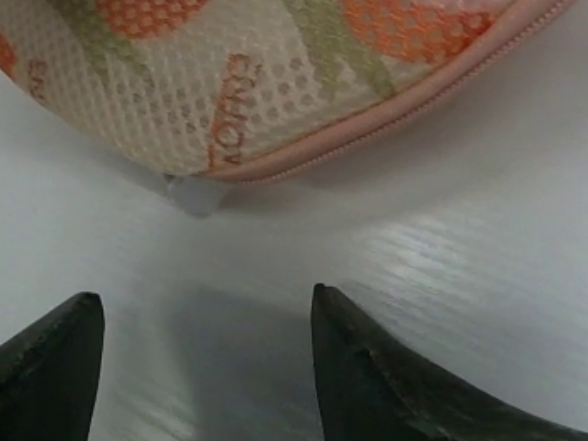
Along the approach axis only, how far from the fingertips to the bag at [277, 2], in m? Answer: About 0.030 meters along the axis.
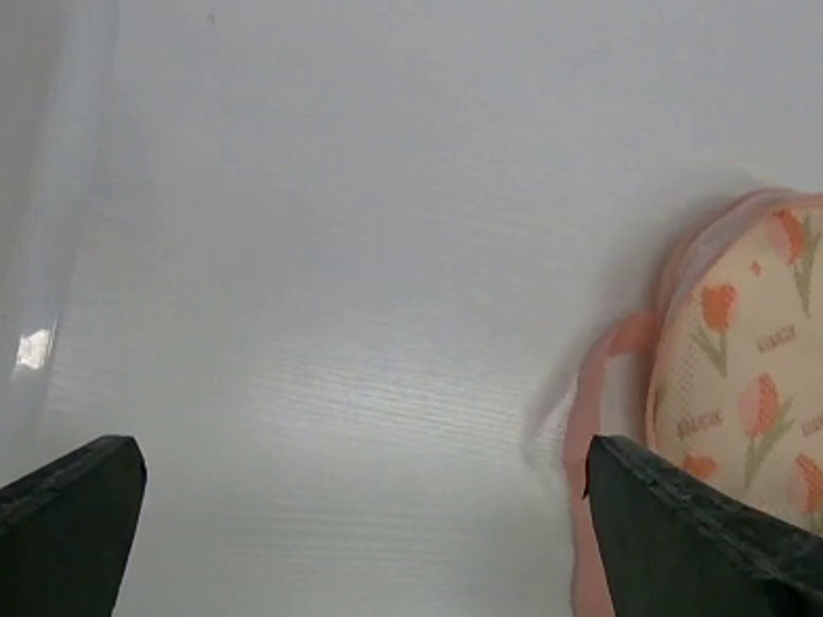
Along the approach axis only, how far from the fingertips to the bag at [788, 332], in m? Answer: About 0.183 meters along the axis.
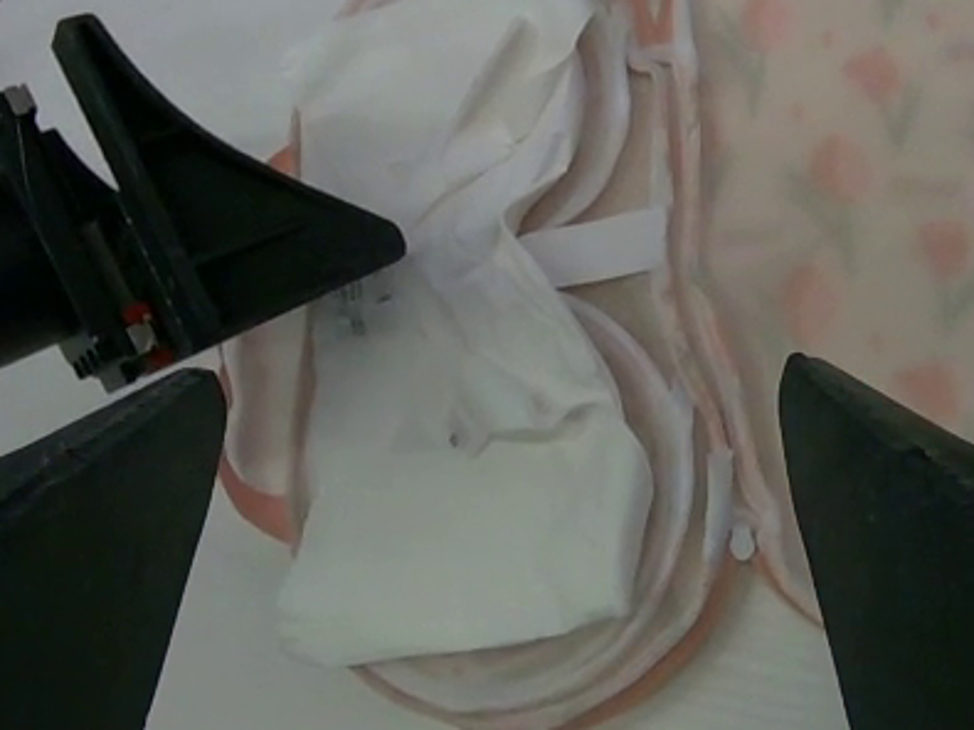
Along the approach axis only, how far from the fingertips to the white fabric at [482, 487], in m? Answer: About 0.075 meters along the axis.
